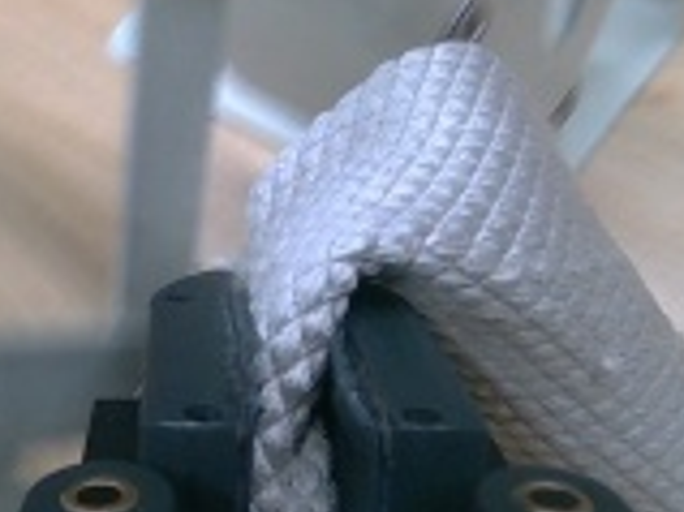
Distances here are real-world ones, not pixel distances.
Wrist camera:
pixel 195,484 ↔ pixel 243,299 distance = 3 centimeters
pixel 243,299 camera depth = 10 centimeters
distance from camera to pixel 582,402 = 10 centimeters
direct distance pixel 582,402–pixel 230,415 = 4 centimeters
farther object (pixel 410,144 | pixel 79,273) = pixel 79,273
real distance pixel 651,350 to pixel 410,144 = 3 centimeters
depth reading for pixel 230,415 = 8 centimeters
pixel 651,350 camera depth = 10 centimeters
